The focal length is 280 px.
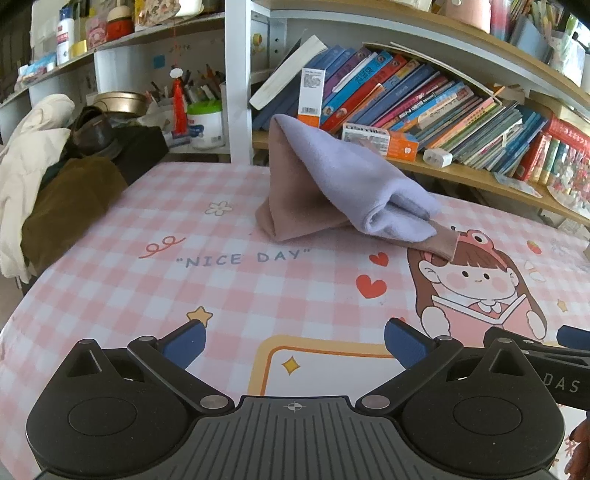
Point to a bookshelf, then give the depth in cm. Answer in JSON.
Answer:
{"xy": [461, 173], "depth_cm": 46.5}

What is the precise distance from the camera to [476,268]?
1.032ft

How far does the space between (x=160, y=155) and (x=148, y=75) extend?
1.258 ft

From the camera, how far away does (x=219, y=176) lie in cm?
46.3

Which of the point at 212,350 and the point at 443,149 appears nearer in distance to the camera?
the point at 212,350

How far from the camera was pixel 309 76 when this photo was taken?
401 millimetres

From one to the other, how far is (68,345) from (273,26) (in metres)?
0.76

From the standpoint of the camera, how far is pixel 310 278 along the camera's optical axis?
0.29m

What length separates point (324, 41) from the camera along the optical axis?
0.54m

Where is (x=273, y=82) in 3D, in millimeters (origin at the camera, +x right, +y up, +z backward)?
(-38, 283, -389)

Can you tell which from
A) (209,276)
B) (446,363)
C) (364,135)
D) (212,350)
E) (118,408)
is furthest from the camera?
(364,135)

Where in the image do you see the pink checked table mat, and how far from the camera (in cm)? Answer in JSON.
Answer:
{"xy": [228, 295], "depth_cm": 26.7}

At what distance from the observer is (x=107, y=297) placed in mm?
251

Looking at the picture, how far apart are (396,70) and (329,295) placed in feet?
1.45

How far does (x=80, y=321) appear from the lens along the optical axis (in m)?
0.22

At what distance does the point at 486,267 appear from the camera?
12.43 inches

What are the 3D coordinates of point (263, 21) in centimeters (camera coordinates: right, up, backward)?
(-7.7, 54.6, -47.3)

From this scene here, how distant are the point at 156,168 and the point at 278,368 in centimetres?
47.3

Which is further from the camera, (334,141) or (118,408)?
(334,141)
